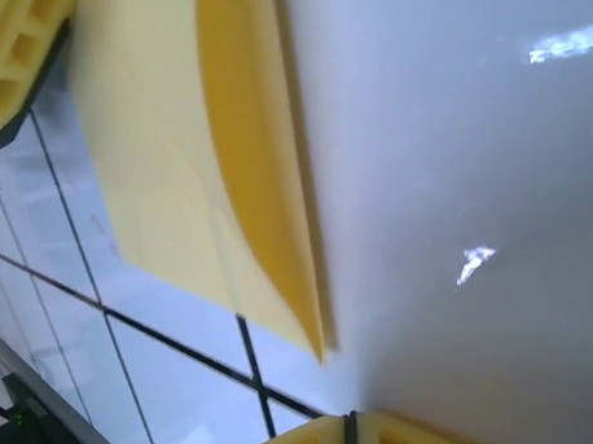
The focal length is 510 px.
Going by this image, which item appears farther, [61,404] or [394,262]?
[61,404]

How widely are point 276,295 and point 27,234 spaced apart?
187 mm

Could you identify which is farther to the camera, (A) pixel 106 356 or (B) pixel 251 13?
(A) pixel 106 356

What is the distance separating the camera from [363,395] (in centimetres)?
9.2

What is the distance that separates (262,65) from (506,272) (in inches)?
1.91

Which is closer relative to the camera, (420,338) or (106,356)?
(420,338)

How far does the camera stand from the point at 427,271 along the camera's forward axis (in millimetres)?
71

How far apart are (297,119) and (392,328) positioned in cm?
3.6

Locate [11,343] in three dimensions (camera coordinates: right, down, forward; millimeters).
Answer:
(-235, 101, 435)

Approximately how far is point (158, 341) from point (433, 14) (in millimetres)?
136

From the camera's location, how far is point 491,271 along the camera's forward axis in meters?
0.063

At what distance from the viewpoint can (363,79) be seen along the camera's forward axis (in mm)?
69

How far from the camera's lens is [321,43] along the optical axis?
0.239 ft

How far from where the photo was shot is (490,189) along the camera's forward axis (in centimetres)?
6.0

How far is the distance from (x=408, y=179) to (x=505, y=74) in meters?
0.019

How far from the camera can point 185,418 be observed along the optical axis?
17.1 cm

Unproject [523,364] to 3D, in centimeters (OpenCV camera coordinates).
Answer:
(3.0, 1.9, 6.4)

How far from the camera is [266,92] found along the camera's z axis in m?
0.084

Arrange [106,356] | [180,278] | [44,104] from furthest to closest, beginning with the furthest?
[106,356]
[44,104]
[180,278]

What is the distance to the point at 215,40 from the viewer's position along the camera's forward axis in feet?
0.280

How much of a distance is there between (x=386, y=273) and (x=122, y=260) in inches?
4.32

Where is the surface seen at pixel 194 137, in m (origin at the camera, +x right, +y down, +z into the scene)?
(-0.020, -0.017, 0.106)

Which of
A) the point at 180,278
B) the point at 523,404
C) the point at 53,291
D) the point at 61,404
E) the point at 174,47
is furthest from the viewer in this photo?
the point at 61,404
